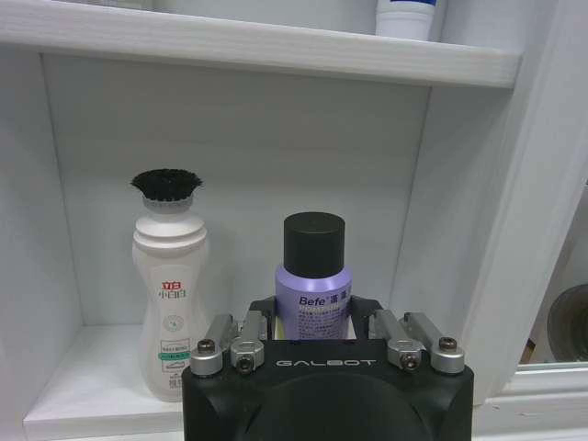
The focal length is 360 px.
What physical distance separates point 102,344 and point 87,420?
0.223 ft

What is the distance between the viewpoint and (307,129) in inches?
10.71

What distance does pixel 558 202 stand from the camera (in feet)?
0.63

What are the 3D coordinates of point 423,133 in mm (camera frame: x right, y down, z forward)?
(100, -71, 283)

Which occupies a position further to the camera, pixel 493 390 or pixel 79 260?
pixel 79 260

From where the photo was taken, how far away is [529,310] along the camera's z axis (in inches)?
8.58

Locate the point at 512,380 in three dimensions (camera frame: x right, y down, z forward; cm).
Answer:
(14.7, 10.6, 24.3)

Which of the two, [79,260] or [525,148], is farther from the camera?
[79,260]

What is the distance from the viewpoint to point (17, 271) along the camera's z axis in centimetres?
20.7

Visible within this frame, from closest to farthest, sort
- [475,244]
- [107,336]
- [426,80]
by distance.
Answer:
[426,80], [475,244], [107,336]

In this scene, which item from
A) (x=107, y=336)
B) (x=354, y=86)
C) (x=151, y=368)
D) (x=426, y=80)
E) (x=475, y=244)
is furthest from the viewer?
(x=107, y=336)

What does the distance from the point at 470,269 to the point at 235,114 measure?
0.19 m

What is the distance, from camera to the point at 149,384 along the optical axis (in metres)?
0.24

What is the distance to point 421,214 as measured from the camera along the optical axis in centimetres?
28.2

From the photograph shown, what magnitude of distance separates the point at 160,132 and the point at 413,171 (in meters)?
0.20

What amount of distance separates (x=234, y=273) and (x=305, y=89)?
157 mm

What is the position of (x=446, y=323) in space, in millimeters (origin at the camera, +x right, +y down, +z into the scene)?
(99, 66, 238)

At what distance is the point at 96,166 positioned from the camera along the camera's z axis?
0.26 m

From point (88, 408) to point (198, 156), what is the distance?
183 mm

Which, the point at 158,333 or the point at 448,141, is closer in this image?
the point at 158,333

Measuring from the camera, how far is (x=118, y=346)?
0.28 m

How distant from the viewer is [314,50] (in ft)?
0.54

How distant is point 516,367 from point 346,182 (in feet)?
0.59
